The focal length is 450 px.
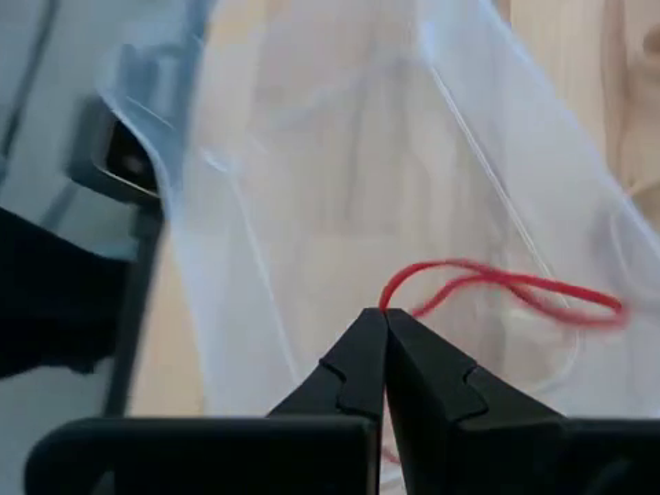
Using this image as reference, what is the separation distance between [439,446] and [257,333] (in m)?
0.16

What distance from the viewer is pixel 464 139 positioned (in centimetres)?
20.3

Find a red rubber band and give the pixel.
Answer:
(492, 275)

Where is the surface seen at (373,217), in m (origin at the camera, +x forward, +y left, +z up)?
(0.209, -0.020, 0.014)

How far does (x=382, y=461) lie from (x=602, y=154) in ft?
0.50

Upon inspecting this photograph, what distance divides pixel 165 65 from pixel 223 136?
0.07 metres

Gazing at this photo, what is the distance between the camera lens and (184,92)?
0.28m

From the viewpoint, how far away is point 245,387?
8.27 inches

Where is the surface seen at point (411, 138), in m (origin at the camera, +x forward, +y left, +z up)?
(0.213, -0.039, 0.052)

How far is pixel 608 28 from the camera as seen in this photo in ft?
0.63

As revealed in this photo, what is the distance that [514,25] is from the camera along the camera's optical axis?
0.21 metres

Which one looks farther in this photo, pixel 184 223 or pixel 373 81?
pixel 184 223

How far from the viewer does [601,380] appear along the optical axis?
158 mm

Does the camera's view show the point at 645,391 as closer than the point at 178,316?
Yes

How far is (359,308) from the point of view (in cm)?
20.1

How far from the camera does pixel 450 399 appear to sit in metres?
0.06

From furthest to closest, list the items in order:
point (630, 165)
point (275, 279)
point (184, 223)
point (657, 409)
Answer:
point (184, 223), point (275, 279), point (630, 165), point (657, 409)

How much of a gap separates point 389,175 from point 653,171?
0.11 m
